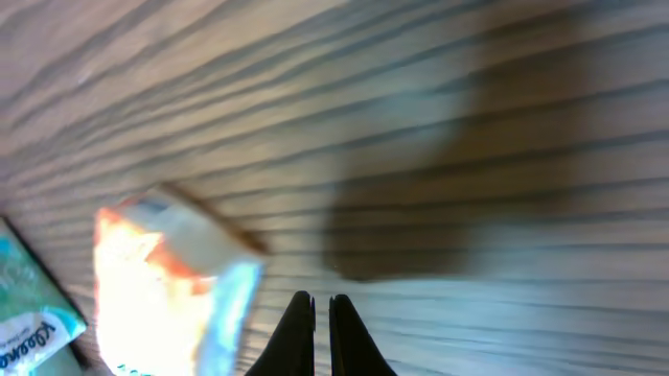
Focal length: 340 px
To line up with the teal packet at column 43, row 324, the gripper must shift left.
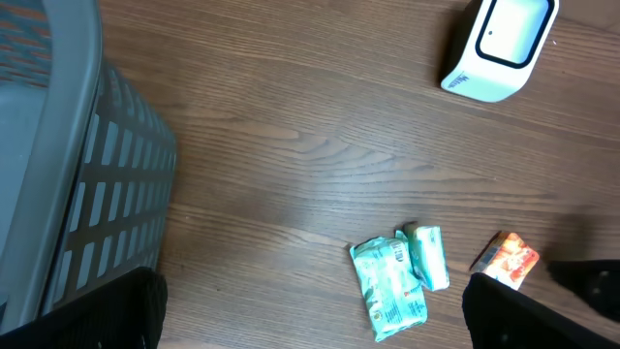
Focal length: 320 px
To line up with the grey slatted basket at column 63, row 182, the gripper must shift left.
